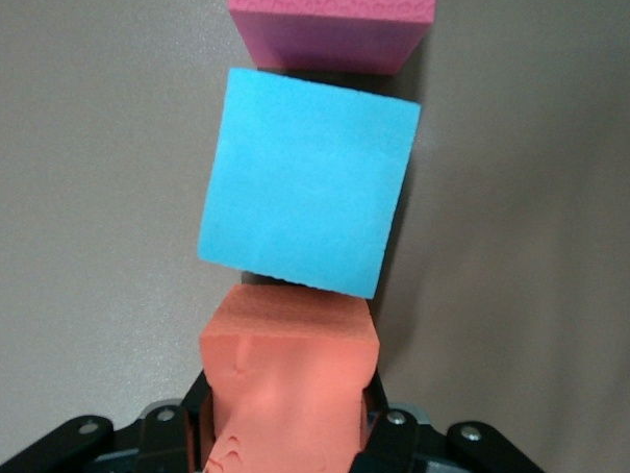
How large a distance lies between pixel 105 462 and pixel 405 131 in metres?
0.12

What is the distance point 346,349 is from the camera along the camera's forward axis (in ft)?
0.42

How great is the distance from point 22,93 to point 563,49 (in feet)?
0.77

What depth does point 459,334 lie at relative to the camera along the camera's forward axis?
195 mm

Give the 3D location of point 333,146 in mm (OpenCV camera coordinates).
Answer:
(6, -27, 122)

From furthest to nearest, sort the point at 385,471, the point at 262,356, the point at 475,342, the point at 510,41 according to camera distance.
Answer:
the point at 475,342, the point at 510,41, the point at 262,356, the point at 385,471

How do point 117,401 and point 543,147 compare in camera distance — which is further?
point 117,401

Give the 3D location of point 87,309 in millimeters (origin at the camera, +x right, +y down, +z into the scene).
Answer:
(-108, 35, 191)

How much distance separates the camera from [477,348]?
0.643ft

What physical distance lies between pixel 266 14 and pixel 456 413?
19.6 cm

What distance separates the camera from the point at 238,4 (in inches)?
4.52

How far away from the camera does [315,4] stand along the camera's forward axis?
115mm

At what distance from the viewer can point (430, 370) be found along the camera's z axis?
198mm

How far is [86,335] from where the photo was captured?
0.19m

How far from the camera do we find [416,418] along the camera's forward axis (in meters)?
0.12

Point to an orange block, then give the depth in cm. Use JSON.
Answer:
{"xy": [288, 387], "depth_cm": 12.9}

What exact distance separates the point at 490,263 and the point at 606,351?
77 mm

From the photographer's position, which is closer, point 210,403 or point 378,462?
point 378,462

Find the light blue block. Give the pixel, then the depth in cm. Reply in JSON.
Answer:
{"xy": [308, 197], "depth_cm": 12.5}
